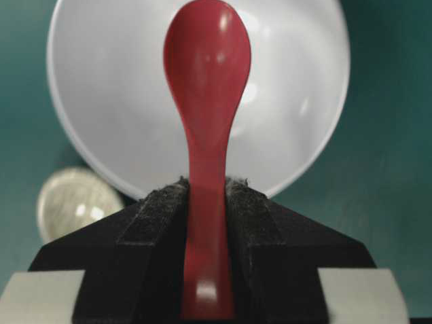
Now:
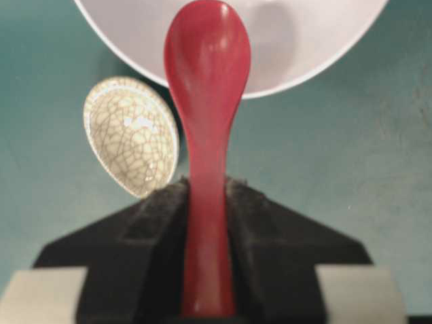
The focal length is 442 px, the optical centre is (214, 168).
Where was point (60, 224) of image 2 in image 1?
out of view
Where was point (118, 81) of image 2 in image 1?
[79, 172]
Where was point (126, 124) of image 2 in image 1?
[77, 211]
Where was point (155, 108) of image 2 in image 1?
[108, 200]
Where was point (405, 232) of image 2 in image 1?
out of view
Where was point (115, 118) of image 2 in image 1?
[68, 204]
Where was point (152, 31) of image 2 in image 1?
[119, 139]
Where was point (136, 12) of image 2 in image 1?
[108, 121]
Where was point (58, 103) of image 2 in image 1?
[16, 180]
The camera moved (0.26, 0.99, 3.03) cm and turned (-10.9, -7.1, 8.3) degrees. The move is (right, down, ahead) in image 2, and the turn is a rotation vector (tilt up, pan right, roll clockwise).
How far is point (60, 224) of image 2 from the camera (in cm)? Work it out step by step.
Match in image 1: out of view, so can't triangulate
Depth by eye ≈ 37.3 cm
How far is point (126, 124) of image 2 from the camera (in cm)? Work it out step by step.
Match in image 1: (77, 211)
Lens distortion: small
Corrected for the turn = (77, 211) rotated by (10.9, 7.1, -8.3) degrees = (137, 142)
Parallax in y = 142 − 124 = 18 px
Pixels from centre = 142 − 168 = -26 px
Depth = (focal length × move down − pixels from centre × move ahead) ÷ parallax = (442 × 0.99 − (-26) × 3.03) ÷ 18 = (437.58 − (-78.78)) ÷ 18 = 516.36 ÷ 18 = 28.7 cm
